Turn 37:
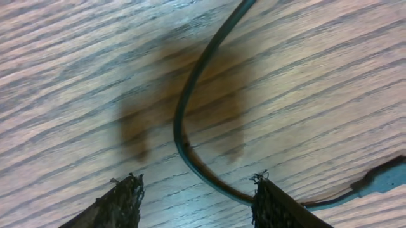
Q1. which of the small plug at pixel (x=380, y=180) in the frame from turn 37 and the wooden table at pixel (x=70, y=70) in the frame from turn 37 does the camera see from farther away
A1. the small plug

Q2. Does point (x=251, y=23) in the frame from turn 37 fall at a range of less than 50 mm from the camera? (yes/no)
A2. no

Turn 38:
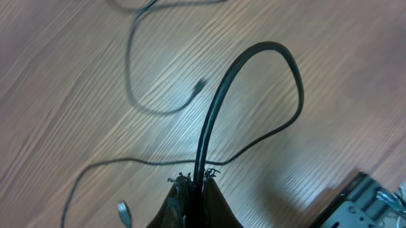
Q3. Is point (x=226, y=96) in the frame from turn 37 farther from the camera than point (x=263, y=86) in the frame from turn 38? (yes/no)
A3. no

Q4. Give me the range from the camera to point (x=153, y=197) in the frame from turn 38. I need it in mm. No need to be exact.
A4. approximately 369 mm

